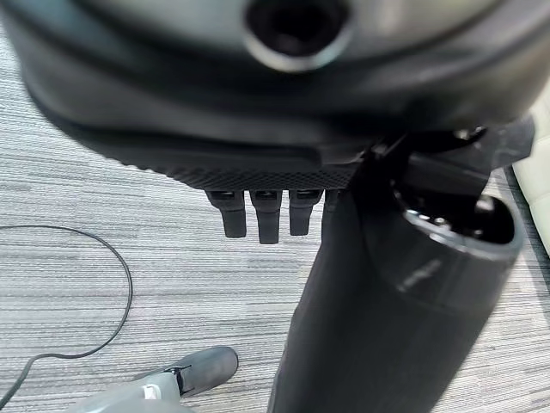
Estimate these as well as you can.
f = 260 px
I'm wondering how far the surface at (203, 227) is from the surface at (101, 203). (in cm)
roughly 21.0 cm
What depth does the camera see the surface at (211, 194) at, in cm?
The depth is 11.7 cm.
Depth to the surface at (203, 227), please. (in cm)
I'd estimate 57.8 cm.
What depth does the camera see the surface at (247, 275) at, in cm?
Maybe 57.2 cm.
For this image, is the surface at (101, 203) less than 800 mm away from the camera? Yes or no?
Yes
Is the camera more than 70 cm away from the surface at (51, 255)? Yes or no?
No
